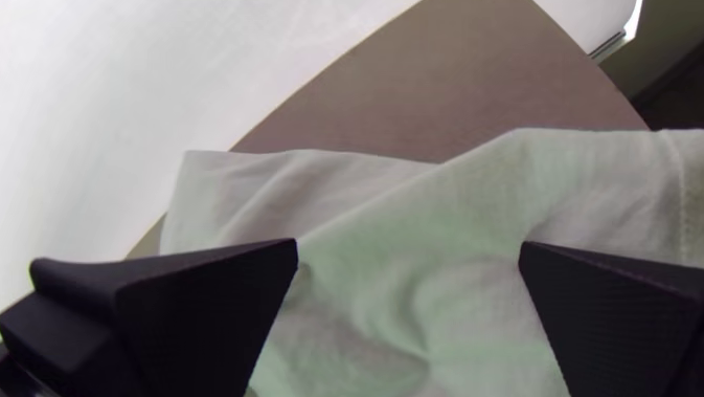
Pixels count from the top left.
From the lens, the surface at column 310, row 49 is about 26.4 cm away.
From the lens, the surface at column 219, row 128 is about 30.0 cm away.
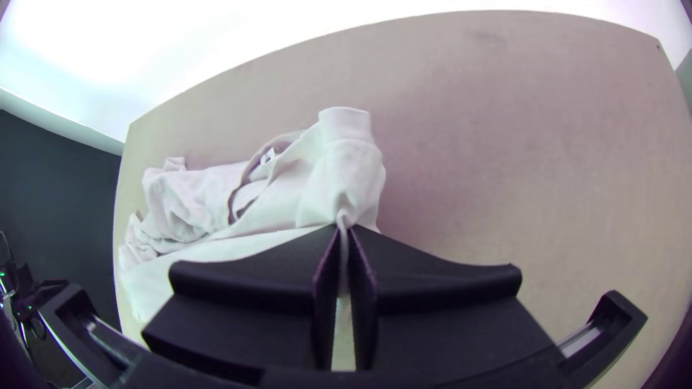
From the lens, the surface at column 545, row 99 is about 14.8 cm away.
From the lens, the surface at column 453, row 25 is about 19.7 cm away.
